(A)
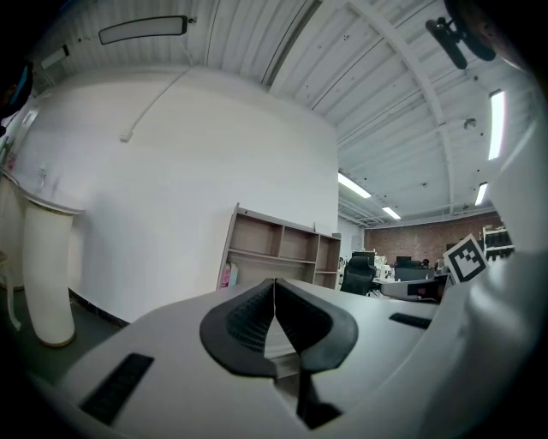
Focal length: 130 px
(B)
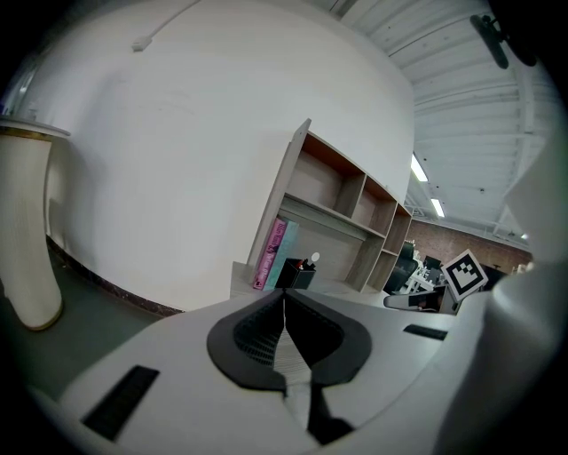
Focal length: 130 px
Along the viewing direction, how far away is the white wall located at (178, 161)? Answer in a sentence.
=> The white wall located at (178, 161) sits 39.2 cm from the camera.
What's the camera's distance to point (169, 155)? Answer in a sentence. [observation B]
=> The distance between the camera and point (169, 155) comes out to 37.5 cm.
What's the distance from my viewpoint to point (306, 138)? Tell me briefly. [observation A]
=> Looking through the camera, point (306, 138) is about 123.7 cm away.
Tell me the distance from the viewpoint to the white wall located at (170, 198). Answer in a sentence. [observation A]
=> The white wall located at (170, 198) has a depth from the camera of 67.5 cm.
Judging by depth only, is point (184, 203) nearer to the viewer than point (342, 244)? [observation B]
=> Yes
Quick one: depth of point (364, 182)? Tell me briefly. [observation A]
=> The camera sees point (364, 182) at a depth of 277.1 cm.
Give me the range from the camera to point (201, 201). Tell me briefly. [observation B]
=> Point (201, 201) is at a depth of 45.1 cm.
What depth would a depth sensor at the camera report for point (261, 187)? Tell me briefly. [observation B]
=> The z-distance from the camera to point (261, 187) is 50.6 cm.
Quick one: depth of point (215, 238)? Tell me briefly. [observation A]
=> Looking through the camera, point (215, 238) is about 75.9 cm away.
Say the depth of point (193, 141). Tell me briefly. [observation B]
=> The camera is separated from point (193, 141) by 39.1 cm.
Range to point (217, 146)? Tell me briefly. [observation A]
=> Point (217, 146) sits 84.0 cm from the camera.
